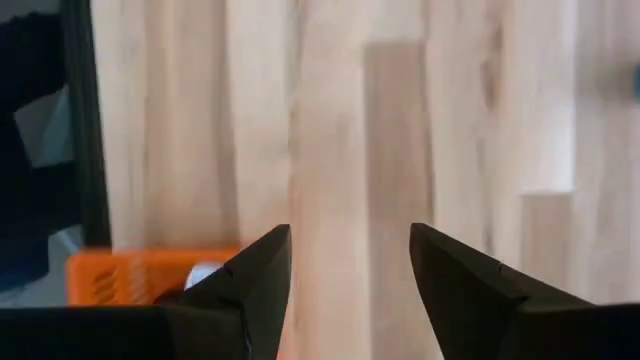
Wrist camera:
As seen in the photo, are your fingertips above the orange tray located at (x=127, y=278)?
Yes.
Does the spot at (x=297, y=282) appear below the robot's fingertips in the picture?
Yes.
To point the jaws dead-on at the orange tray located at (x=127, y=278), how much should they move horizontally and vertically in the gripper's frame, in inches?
Left by 5.5 in, then down by 3.0 in.
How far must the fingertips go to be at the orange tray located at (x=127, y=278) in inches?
Approx. 7.0 in.
